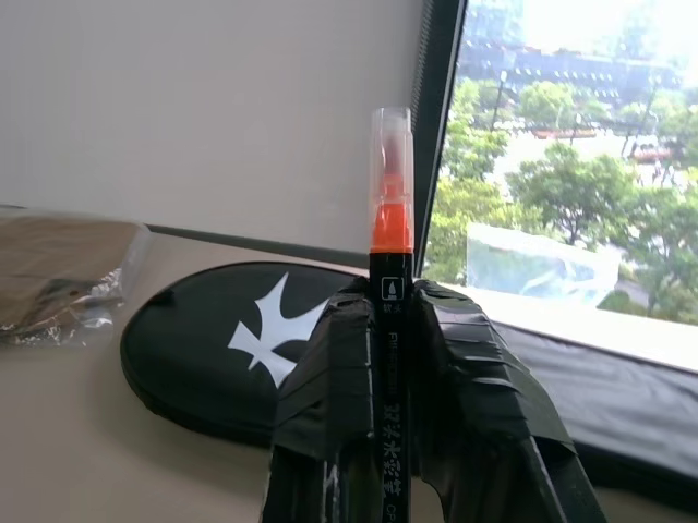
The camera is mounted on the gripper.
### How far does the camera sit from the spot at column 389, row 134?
10.5 centimeters.

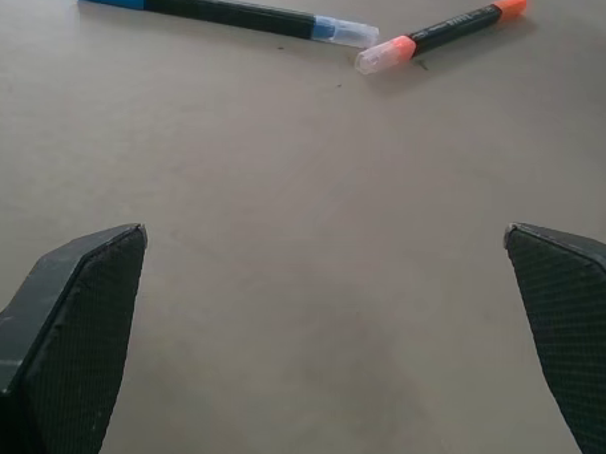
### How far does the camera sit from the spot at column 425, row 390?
13.7 centimeters.

